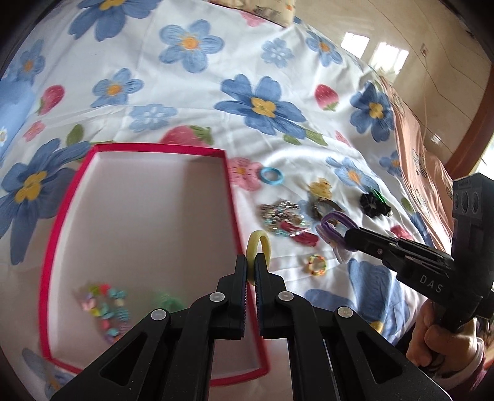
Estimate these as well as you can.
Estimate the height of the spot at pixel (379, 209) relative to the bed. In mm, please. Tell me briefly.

Its height is 19 mm.

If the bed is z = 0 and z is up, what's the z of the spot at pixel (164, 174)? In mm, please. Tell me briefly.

Its height is 0 mm.

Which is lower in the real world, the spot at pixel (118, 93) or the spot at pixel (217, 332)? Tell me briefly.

The spot at pixel (118, 93) is lower.

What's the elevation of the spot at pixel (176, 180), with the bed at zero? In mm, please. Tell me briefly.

Its height is 0 mm.

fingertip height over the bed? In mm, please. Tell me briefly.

The drop is 71 mm.

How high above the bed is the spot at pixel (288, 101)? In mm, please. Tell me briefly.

It's 41 mm up.

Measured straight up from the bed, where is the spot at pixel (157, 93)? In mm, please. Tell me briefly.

It's 19 mm up.

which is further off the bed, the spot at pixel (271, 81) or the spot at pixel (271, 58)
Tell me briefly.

The spot at pixel (271, 58) is higher.

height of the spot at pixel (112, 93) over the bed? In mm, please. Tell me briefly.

It's 29 mm up.

